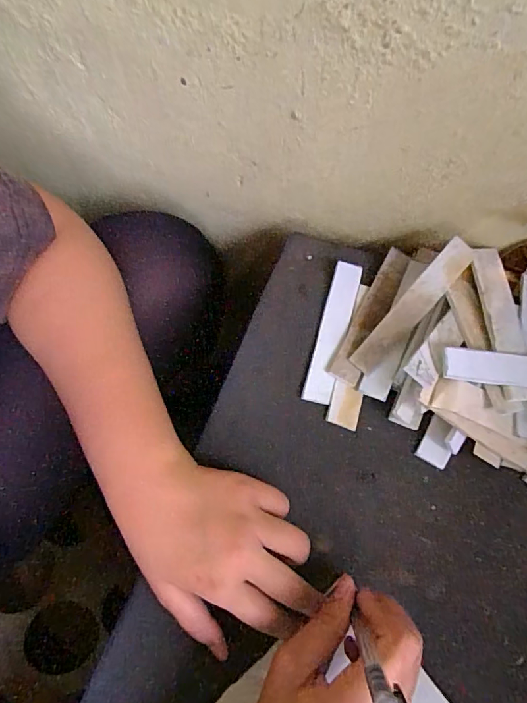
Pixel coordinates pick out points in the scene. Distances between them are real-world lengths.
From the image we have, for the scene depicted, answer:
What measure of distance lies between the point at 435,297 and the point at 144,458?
0.215m

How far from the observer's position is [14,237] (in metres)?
0.285

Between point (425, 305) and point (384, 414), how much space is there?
0.265 feet

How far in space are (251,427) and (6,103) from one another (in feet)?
1.083

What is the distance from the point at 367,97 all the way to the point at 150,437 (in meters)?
0.226

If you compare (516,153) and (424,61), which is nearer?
(424,61)

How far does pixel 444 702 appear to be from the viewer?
273 mm

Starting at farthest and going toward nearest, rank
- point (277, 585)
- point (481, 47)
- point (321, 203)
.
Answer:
point (321, 203) → point (277, 585) → point (481, 47)

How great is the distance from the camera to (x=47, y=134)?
39.9cm

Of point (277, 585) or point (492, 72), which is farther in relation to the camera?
point (277, 585)

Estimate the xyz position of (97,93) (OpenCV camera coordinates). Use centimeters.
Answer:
(-11.7, -18.0, 32.9)

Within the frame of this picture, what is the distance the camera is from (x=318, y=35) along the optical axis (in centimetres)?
22.9

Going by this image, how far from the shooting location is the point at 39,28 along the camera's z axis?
0.293 m

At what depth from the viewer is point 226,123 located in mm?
307

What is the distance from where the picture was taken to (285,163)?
1.052ft

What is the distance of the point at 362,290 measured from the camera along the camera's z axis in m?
0.341

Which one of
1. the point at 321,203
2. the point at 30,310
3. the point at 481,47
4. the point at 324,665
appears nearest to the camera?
the point at 481,47

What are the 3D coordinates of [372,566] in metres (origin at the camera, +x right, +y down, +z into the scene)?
(0.074, 0.147, 0.298)

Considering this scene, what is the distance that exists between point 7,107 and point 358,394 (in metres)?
0.367

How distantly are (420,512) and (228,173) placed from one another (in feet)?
0.938

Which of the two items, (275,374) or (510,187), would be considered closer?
(510,187)

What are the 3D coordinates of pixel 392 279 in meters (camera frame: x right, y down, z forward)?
(0.095, -0.051, 0.339)

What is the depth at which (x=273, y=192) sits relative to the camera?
356 mm
